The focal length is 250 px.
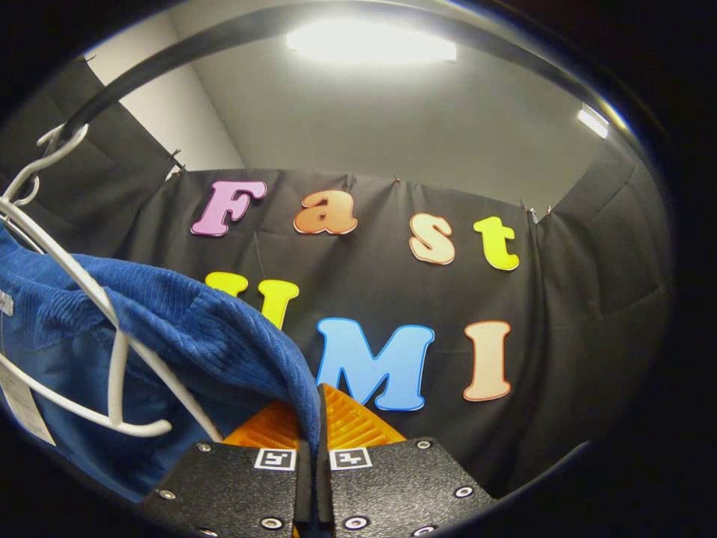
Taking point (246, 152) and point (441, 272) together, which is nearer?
point (441, 272)

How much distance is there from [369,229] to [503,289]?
535 millimetres

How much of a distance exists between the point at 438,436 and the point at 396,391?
0.228m

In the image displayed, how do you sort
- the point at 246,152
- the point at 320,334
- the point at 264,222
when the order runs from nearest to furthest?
1. the point at 320,334
2. the point at 264,222
3. the point at 246,152

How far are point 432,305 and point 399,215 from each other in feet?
1.281

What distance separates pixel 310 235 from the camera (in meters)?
0.785

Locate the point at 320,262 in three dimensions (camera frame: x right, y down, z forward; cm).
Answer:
(-11.9, -2.3, 74.1)

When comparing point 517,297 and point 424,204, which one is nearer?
point 517,297

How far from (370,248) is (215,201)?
0.670 m

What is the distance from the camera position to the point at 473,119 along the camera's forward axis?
154.6 cm

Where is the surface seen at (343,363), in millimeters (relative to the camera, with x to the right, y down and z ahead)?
(-31, 291, 606)

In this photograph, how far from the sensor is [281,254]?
0.743 m

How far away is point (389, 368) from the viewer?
609 millimetres

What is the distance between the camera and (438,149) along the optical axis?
197.9cm

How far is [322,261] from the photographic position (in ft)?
2.437

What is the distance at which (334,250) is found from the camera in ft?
2.510

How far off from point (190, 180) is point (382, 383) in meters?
1.274

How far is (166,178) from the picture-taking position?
902 millimetres

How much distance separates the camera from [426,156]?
210.0 centimetres

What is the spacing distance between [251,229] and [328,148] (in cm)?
185.7

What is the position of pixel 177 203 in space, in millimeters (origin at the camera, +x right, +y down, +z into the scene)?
(-793, -349, 812)

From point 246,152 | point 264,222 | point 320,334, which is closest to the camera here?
point 320,334
